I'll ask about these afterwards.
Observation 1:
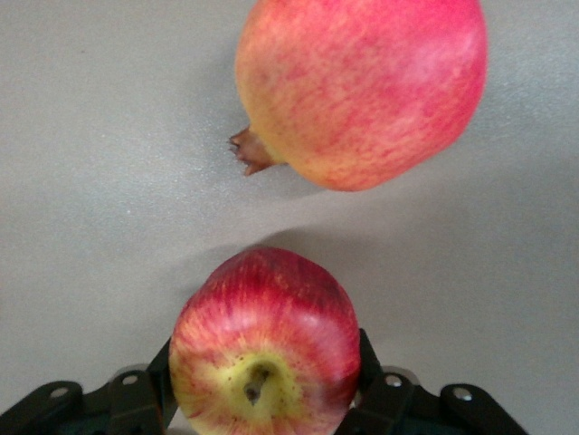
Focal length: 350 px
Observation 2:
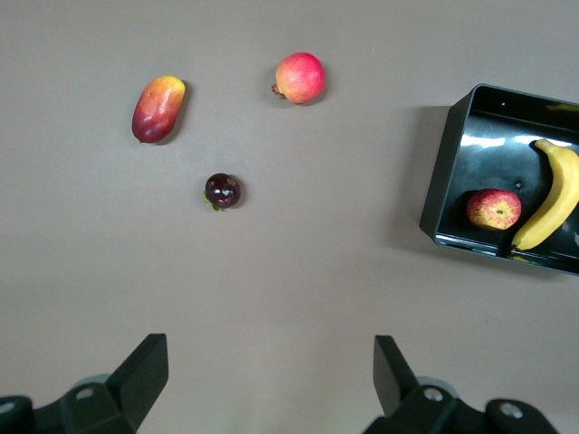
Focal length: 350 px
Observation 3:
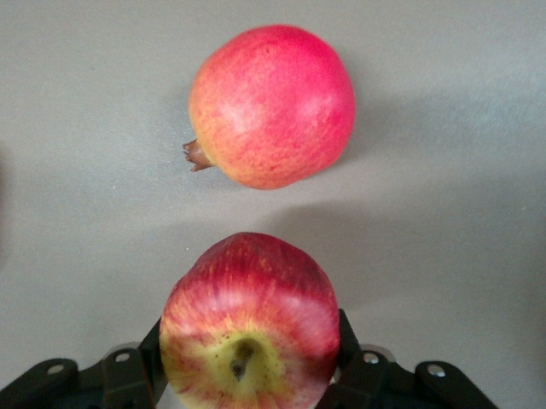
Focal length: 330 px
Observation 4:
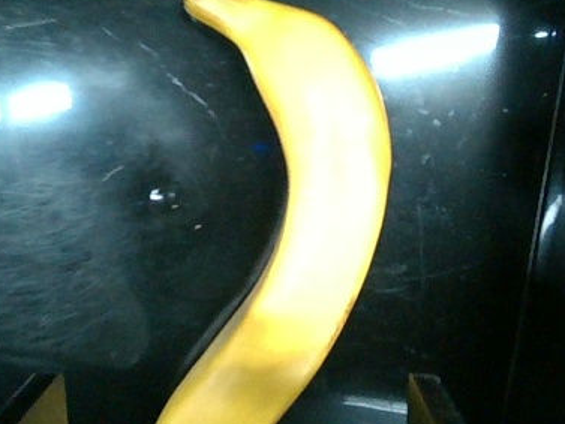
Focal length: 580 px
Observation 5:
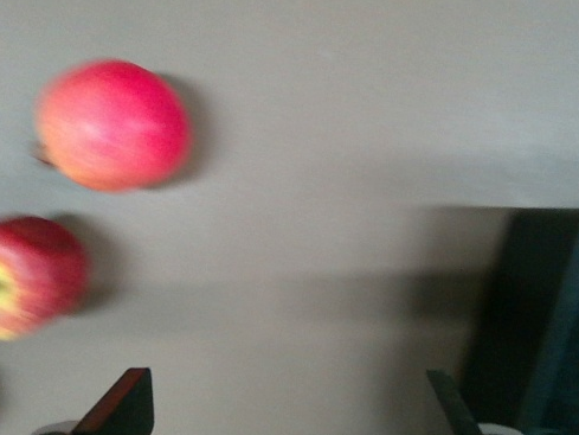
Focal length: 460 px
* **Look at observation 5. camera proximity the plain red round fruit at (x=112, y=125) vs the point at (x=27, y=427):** plain red round fruit at (x=112, y=125)
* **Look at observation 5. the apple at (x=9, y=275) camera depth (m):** 0.257
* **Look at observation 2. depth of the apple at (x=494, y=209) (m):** 0.552
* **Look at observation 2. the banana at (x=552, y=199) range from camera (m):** 0.584
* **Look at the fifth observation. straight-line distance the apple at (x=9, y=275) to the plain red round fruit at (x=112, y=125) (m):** 0.102
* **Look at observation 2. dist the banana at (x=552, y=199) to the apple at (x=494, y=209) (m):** 0.124
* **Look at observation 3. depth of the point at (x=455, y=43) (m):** 0.182
